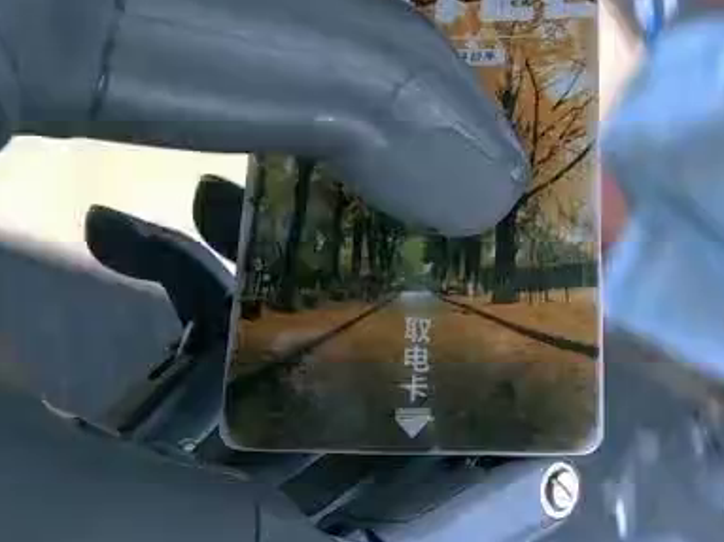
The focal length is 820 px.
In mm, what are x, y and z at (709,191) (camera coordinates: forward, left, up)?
(789, -353, 82)

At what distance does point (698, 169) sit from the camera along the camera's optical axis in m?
0.80

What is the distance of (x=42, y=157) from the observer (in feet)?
1.15

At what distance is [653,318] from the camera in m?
0.87

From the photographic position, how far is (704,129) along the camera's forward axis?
0.81 meters

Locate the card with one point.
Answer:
(437, 284)

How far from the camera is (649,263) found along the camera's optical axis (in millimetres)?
878

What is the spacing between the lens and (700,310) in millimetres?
822

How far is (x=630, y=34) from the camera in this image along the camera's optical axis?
1.848 ft

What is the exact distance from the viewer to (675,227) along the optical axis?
0.85 meters
